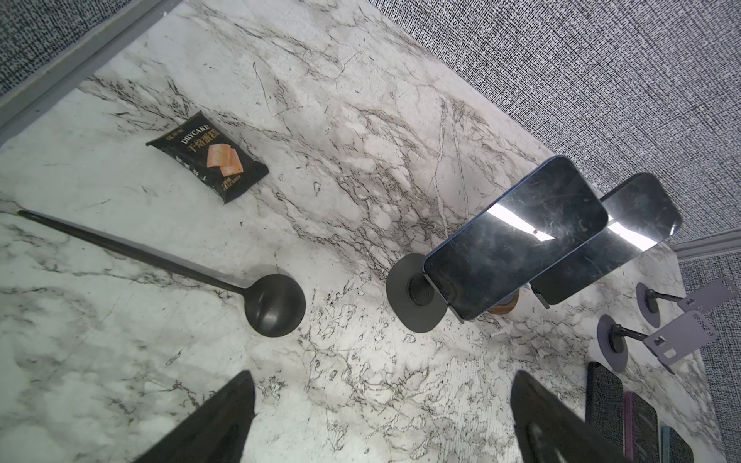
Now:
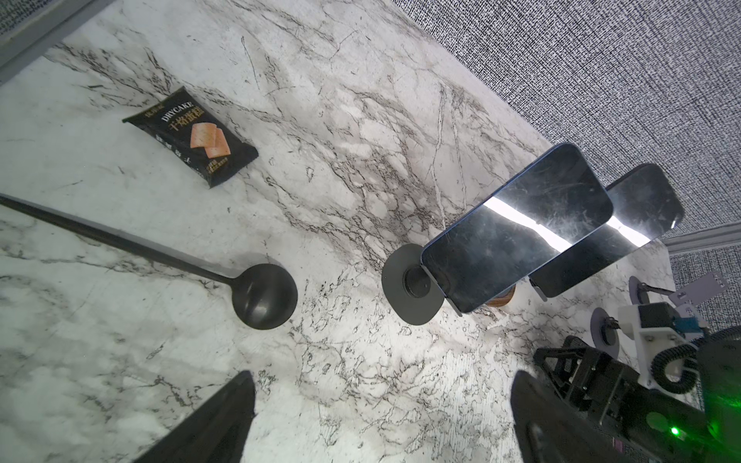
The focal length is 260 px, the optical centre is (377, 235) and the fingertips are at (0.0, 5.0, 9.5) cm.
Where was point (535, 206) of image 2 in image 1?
[531, 216]
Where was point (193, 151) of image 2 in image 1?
[209, 170]
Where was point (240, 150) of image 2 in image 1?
[252, 168]
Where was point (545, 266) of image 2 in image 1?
[545, 273]
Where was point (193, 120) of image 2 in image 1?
[209, 142]
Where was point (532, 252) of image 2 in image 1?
[530, 261]
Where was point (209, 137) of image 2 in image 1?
[224, 157]
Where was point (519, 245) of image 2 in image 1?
[517, 254]
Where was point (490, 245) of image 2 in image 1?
[489, 254]
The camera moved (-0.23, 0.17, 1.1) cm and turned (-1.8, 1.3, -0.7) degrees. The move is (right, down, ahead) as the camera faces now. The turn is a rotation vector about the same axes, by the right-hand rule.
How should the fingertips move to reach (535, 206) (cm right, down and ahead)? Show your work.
Match in image 1: (531, 216)
Lens distortion: small
Without the rotation = (531, 216) rotated by (1.8, -1.3, 0.7) degrees = (524, 210)
Parallax in x = 524 - 535 = -11 px
Pixels from centre = 524 - 377 = 147 px
Depth = (focal length * move right - pixels from centre * move ahead) / parallax = (260 * (-0.23) - 147 * 1.1) / (-11) = (-59.8 - 161.7) / (-11) = -221.5 / (-11) = 20.1 cm
Right of the camera = (x - centre x) * depth / focal length = (535 - 377) * 20.1 / 260 = 12.2 cm
Down from the camera = (y - centre y) * depth / focal length = (206 - 235) * 20.1 / 260 = -2.2 cm
Offset = (right, down, depth) - fingertips = (12.2, -2.2, 20.1) - (0.0, 5.0, 9.5) = (12.2, -7.2, 10.6) cm
Between the fingers? no
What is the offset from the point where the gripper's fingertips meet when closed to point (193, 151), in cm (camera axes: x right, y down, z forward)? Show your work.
Match in image 1: (209, 170)
Lens distortion: small
Without the rotation = (209, 170) rotated by (1.8, -1.3, 0.7) degrees = (200, 158)
Parallax in x = 200 - 193 = 7 px, too small to triangulate
Depth by eye ≈ 20.4 cm
Right of the camera ≈ -14.6 cm
Down from the camera ≈ -6.2 cm
Offset = (right, down, depth) - fingertips = (-14.6, -6.2, 20.4) - (0.0, 5.0, 9.5) = (-14.6, -11.2, 10.9) cm
Between the fingers? no
